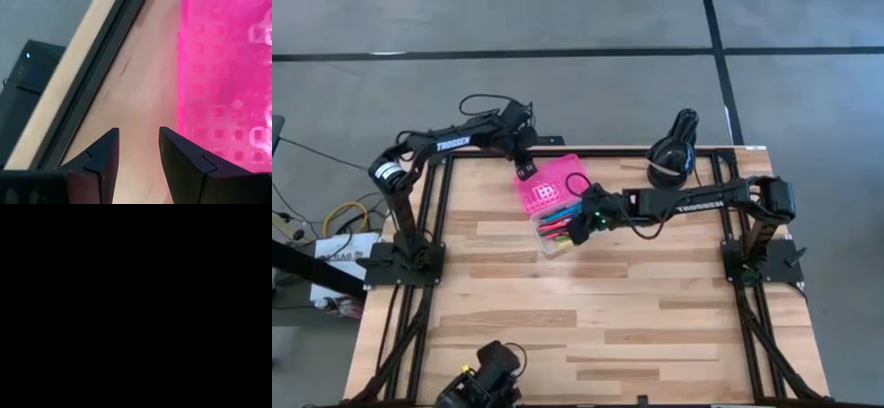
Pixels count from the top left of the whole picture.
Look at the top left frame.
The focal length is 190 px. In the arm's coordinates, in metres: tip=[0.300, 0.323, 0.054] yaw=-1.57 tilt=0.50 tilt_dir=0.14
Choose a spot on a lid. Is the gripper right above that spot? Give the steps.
Lid: at (236, 85)
Where the gripper would land: (139, 134)
Gap right in the image ≈ 0.084 m
Gap up in the image ≈ 0.041 m
Image right, in the arm's axes = (cos(yaw), sin(yaw)) = (cos(-1.57), sin(-1.57)) = (0.001, -1.000)
Image up, in the arm's axes = (-sin(yaw), cos(yaw)) = (1.000, 0.001)
Move = gap right × image right + gap up × image up = 0.084 × (0.001, -1.000) + 0.041 × (1.000, 0.001) = (0.041, -0.084) m
New position = tip + move = (0.300, 0.323) + (0.041, -0.084) = (0.341, 0.239) m
Length of the move = √(0.041² + (-0.084)²) = 0.093 m
Lined up (within 0.02 m)? 0.093 ≥ 0.02, so no
